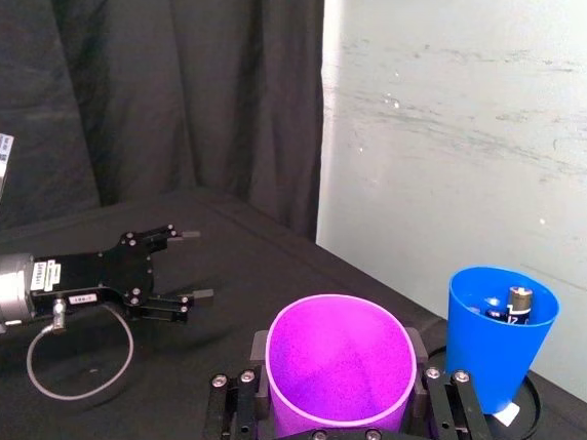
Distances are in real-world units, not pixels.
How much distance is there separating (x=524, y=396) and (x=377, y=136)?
67.5 centimetres

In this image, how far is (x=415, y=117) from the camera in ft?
2.586

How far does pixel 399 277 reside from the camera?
37.17 inches

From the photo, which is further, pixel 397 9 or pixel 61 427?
pixel 397 9

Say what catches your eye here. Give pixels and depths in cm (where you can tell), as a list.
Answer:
- blue cup (499,330): 22.3 cm
- purple cup (335,361)

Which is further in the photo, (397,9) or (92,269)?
(397,9)

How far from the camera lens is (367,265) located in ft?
3.331

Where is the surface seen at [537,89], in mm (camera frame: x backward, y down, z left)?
(-603, -201, -375)

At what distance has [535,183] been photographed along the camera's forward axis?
0.645 m

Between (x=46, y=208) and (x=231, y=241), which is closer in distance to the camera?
(x=231, y=241)

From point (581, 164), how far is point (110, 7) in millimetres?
793

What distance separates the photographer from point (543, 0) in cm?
56.5

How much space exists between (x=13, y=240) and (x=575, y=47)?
92.0 cm

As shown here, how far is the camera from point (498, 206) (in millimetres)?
704

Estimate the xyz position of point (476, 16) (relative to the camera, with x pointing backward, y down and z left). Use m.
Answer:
(-0.643, -0.333, -0.300)

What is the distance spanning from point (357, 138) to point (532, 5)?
0.423 meters

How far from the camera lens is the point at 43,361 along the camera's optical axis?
43.3 cm

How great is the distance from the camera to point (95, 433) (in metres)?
0.361
